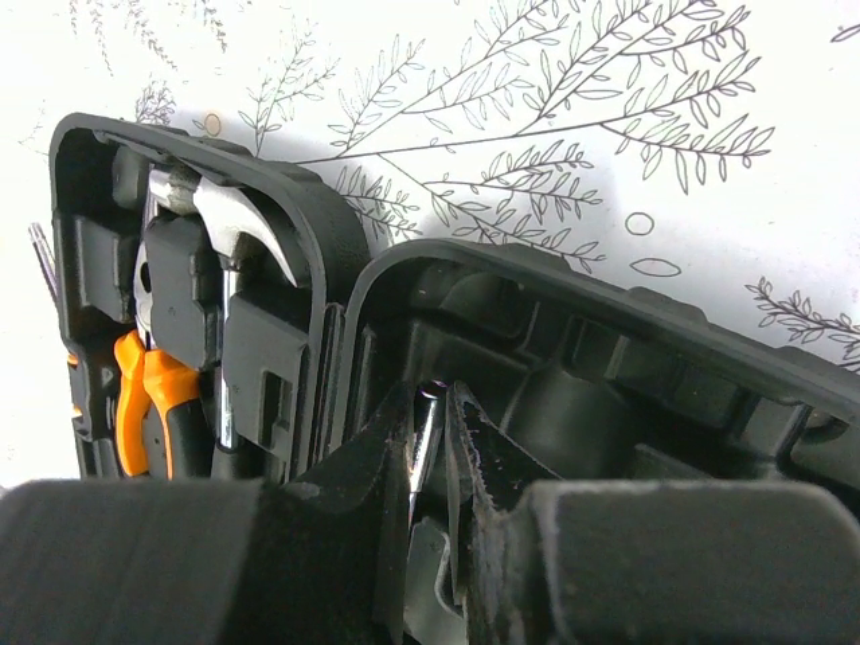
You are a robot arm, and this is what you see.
How far is the hammer from the end of the gripper fingers in m? Roughly is fine. Return JSON.

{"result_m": 0.08}

If we only count the gripper's forward direction, how far is the thin metal shaft at pixel x=36, y=235 from the fingertips in m? Roughly is fine. Return JSON.

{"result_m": 0.14}

Should the TCP slide left or right to align with the thin metal shaft at pixel x=36, y=235? Return JSON.

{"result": "left"}

